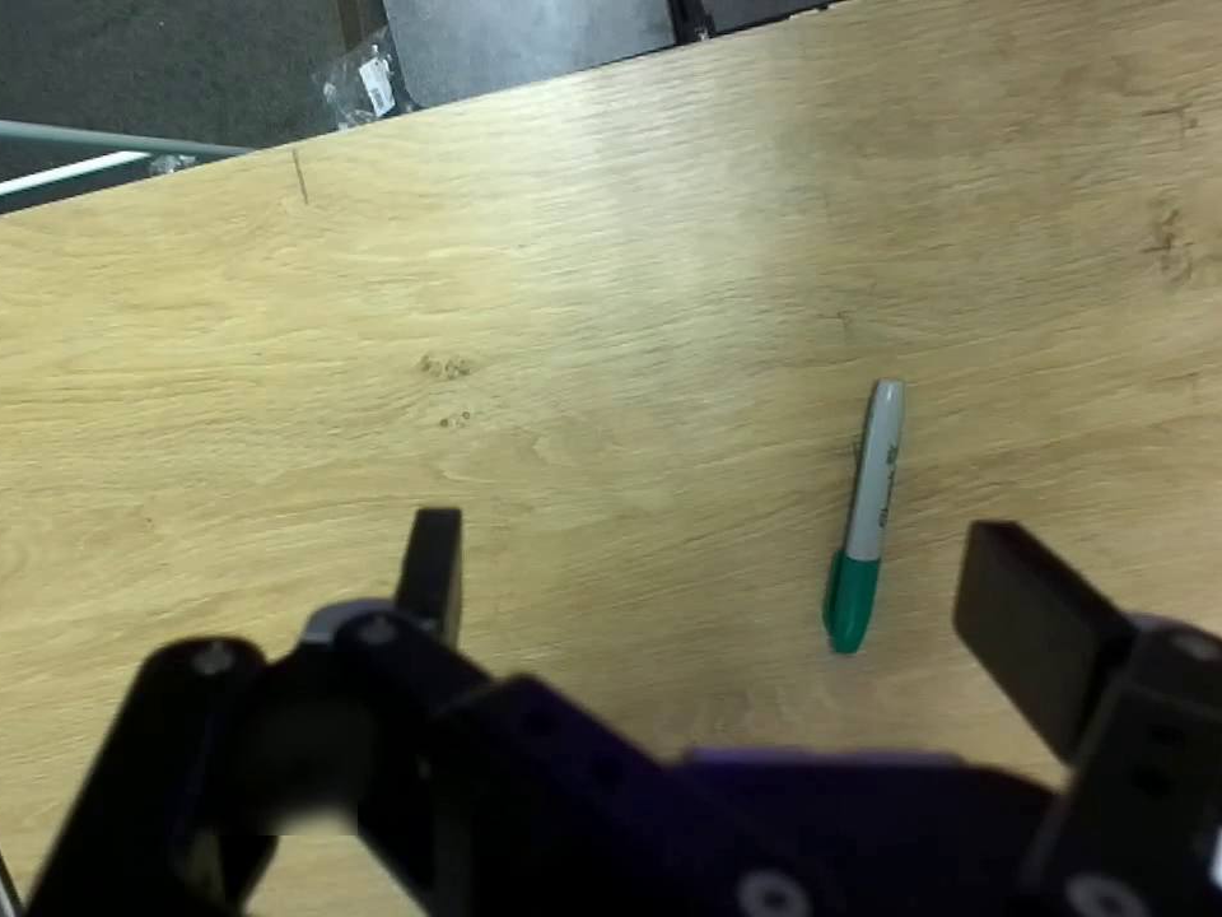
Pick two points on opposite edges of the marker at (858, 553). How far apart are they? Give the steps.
Physical span ≈ 13.7 cm
Edges: (839, 654), (893, 381)
Apparent span = √((893 − 839)² + (654 − 381)²) = 278 px
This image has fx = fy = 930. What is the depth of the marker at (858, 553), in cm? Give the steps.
Depth = focal length × physical span ÷ apparent span = 930 × 13.7 ÷ 278 = 45.8 cm
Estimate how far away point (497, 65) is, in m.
1.105
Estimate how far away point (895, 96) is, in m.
0.404
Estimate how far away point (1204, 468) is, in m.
0.436
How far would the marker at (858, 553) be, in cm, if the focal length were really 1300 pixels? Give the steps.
Depth = focal length × physical span ÷ apparent span = 1300 × 13.7 ÷ 278 = 64.1 cm
